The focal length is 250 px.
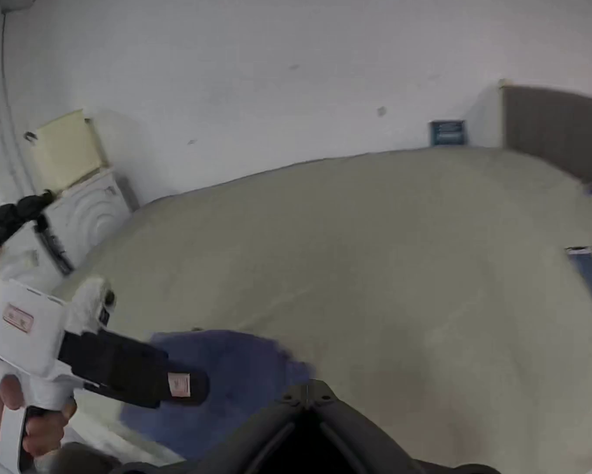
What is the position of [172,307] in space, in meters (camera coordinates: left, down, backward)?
(0.242, 0.130, -0.433)

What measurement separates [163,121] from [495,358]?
1.65m

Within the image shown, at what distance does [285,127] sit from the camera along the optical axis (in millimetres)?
1124

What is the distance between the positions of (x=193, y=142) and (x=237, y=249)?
1.00m

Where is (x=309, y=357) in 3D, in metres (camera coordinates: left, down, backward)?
(-0.015, 0.141, -0.268)

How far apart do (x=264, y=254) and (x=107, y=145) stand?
67.36 inches

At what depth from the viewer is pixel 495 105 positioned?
0.79 metres

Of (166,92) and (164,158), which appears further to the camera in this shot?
(164,158)

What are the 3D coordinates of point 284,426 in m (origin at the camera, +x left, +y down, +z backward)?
(0.005, 0.062, -0.066)

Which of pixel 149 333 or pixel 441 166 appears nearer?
pixel 149 333

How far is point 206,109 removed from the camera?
115.6 centimetres

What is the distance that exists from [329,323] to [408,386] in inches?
5.19

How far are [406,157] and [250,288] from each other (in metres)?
0.86

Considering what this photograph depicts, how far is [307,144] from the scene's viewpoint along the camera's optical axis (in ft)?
3.74

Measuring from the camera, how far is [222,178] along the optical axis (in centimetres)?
133.6

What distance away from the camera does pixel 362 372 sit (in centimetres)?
23.4

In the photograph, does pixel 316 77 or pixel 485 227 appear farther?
pixel 316 77

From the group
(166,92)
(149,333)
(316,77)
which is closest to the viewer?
(149,333)

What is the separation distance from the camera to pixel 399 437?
0.16 metres

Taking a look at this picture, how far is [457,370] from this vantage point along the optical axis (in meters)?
0.20

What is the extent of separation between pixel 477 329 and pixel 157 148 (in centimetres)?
166.8

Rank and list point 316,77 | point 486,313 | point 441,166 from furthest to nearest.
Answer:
1. point 316,77
2. point 441,166
3. point 486,313

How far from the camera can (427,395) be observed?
0.616ft
